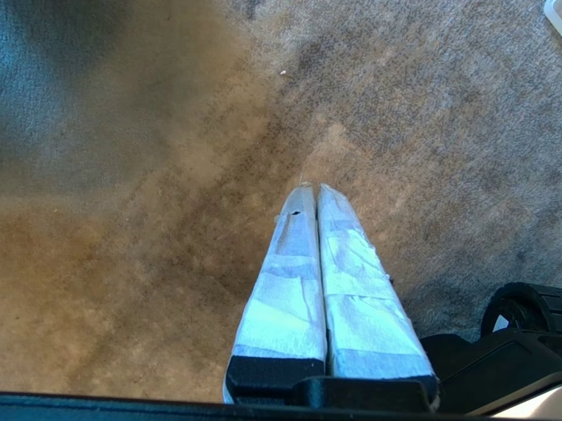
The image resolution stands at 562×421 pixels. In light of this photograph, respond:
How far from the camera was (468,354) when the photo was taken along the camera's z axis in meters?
0.362

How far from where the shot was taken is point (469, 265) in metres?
0.523

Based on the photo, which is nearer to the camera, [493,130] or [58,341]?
[493,130]

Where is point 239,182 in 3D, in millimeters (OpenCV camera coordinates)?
(-55, -37, 498)

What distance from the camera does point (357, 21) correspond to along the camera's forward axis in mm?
456

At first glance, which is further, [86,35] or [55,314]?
[55,314]

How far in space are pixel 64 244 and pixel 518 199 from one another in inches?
24.39

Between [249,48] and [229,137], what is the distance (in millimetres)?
111

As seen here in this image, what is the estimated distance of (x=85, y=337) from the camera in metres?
0.548

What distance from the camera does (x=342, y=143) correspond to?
0.487m

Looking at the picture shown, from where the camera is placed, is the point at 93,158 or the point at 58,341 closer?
the point at 93,158

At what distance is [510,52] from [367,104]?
183 millimetres

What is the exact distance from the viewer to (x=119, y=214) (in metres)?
0.508

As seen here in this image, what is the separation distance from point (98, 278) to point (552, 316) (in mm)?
572

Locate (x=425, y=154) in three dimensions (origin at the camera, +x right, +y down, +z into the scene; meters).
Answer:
(0.188, -0.072, 0.490)

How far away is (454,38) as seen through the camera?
46.0 cm

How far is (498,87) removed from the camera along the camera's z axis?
47.2cm

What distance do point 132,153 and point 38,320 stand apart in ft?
0.945

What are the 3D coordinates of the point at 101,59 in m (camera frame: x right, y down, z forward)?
(-0.222, -0.187, 0.465)

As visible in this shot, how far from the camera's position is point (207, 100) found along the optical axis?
1.560 ft

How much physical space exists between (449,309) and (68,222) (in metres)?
0.545
